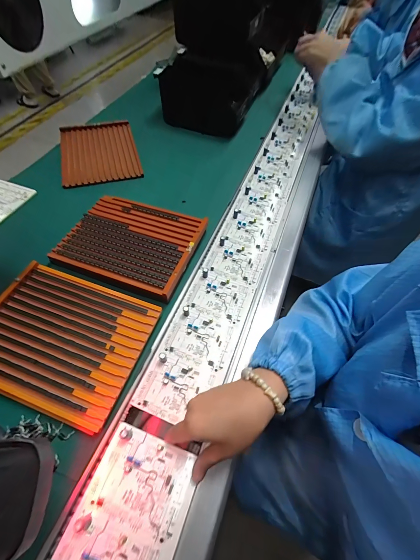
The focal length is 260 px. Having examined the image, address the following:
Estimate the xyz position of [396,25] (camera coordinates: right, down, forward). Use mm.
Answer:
(717, -976, 1031)

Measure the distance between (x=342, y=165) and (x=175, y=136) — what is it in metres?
0.536

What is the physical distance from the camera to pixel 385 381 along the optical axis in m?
0.221

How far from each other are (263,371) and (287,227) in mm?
359

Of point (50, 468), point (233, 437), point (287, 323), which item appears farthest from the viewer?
point (287, 323)

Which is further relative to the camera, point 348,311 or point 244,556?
point 244,556

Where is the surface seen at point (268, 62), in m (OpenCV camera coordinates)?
(0.209, -0.774, 0.941)

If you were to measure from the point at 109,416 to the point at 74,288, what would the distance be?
0.207 meters

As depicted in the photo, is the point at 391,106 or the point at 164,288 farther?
the point at 391,106

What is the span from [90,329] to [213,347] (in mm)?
188

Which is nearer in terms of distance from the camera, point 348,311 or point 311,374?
point 311,374

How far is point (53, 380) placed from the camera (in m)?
0.331

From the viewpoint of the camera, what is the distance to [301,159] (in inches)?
28.11

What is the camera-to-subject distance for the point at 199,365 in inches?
15.31

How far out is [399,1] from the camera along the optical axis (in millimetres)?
1069

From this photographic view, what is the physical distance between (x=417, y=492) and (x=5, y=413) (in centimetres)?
45.2

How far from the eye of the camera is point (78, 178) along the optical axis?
0.589 m

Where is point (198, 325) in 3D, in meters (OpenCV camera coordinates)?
(-0.019, 0.077, 0.425)

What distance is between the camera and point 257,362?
31.7 centimetres

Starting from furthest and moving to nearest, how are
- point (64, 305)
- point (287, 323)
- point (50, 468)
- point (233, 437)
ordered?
point (64, 305)
point (287, 323)
point (233, 437)
point (50, 468)

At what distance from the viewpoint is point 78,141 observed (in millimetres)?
669

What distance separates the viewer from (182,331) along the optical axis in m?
0.418

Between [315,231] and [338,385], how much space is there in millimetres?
680
